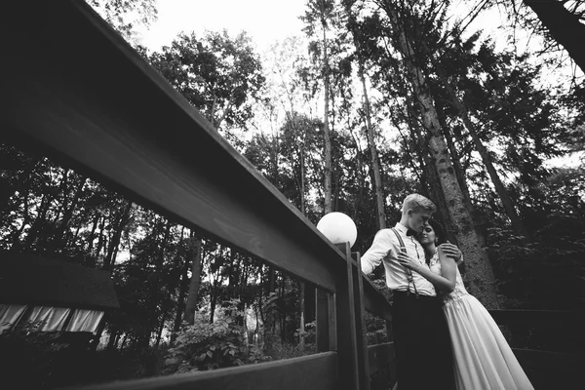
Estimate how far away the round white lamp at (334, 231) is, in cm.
205.1
